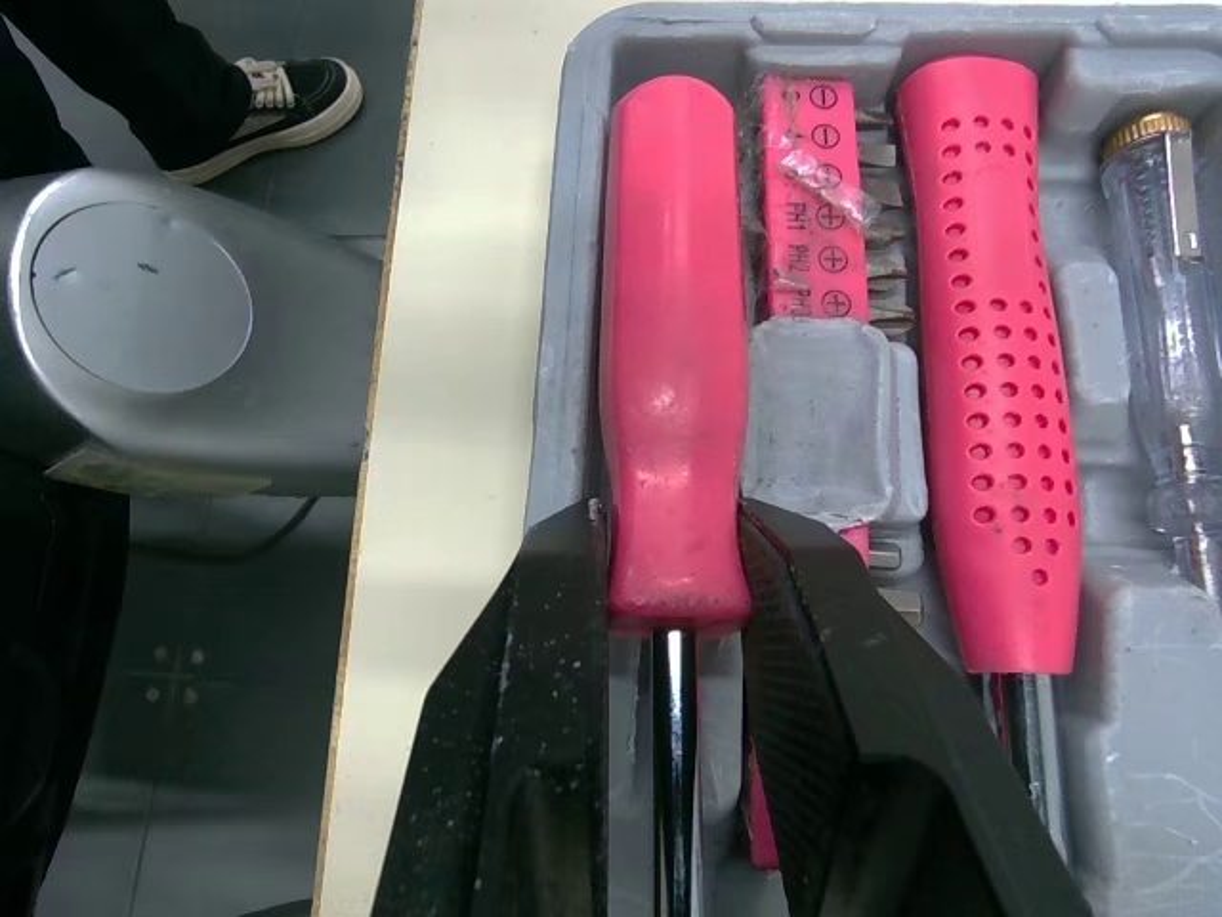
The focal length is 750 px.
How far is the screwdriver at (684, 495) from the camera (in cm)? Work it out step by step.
Physical size ≈ 1.6 cm
Endpoints: (611, 497), (737, 495)
Size in the image = sqrt((737 - 611)^2 + (497 - 495)^2) = 126 px
Distance from the camera = focal length * physical size / size in the image = 750 * 1.6 / 126 = 9.5 cm
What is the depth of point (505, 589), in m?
0.077
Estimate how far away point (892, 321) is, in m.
0.120
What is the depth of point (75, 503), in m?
0.230
